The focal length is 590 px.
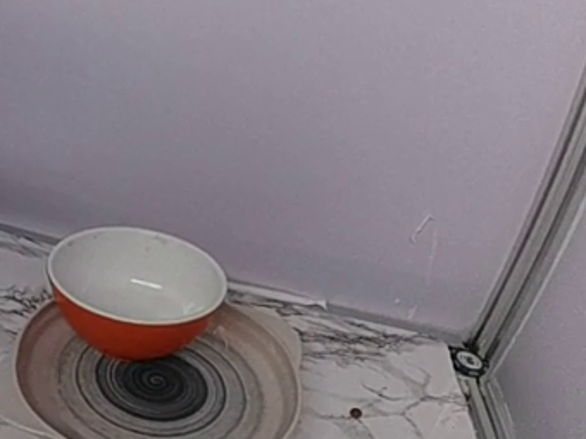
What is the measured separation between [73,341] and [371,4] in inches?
13.35

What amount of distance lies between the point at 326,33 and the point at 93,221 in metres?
0.27

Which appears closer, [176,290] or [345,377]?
[176,290]

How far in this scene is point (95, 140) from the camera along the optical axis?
19.40 inches

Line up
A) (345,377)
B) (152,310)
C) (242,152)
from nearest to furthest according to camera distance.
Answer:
1. (152,310)
2. (345,377)
3. (242,152)

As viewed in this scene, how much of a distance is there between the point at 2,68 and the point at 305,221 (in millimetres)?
302

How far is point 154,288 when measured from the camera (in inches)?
16.14

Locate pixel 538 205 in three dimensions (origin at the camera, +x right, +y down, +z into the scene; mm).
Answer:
(226, -12, 516)

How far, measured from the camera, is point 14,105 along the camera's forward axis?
1.565 feet

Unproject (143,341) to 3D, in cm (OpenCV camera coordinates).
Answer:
(-8.6, 7.2, 33.5)

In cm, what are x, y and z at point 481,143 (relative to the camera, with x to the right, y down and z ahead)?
(16.6, -6.5, 50.1)

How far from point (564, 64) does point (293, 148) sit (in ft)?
0.82

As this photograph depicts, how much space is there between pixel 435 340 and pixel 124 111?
1.125 feet

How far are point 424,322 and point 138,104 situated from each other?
34.0 centimetres

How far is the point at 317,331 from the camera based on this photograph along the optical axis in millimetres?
492

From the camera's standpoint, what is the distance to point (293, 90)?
1.579ft

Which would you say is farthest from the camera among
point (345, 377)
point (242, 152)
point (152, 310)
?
point (242, 152)

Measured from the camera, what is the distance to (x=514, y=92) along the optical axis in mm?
483

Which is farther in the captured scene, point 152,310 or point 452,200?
point 452,200

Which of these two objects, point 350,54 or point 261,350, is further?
point 350,54

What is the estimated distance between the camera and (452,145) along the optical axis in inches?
19.79

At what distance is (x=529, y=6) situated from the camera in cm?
45.3

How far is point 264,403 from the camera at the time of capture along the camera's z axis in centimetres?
37.7
